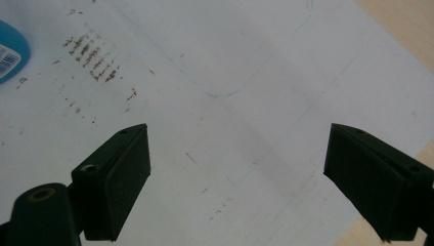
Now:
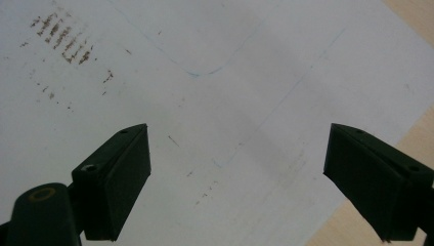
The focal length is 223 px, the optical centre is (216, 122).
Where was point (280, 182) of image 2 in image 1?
[292, 202]
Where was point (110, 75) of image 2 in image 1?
[133, 93]
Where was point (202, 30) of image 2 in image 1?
[221, 54]
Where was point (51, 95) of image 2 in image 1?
[78, 110]
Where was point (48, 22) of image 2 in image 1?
[80, 42]
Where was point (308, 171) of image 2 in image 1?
[319, 192]
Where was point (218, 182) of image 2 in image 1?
[232, 200]
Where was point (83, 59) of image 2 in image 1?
[109, 78]
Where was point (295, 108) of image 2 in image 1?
[307, 130]
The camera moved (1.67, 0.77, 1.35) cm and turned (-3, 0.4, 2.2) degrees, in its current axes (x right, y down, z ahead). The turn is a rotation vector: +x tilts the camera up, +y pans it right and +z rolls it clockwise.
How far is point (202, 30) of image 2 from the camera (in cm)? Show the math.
Same point in image 1: (221, 54)
Lens distortion: small
Corrected for the turn = (221, 54) rotated by (3, -0.4, -2.2) degrees = (217, 41)
Shift in x = 217 - 202 = 15 px
Pixels from centre = 217 - 216 = 1 px
Depth = (focal length * move right - pixels from centre * move ahead) / shift = (223 * 1.67 - 1 * 1.35) / 15 = (372.41 - 1.35) / 15 = 371.06 / 15 = 24.7 cm
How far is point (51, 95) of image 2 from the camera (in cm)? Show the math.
Same point in image 1: (78, 110)
Lens distortion: small
Corrected for the turn = (78, 110) rotated by (3, -0.4, -2.2) degrees = (75, 104)
Shift in x = 75 - 51 = 24 px
Pixels from centre = 75 - 216 = -141 px
Depth = (focal length * move right - pixels from centre * move ahead) / shift = (223 * 1.67 - (-141) * 1.35) / 24 = (372.41 - (-190.35)) / 24 = 562.76 / 24 = 23.4 cm
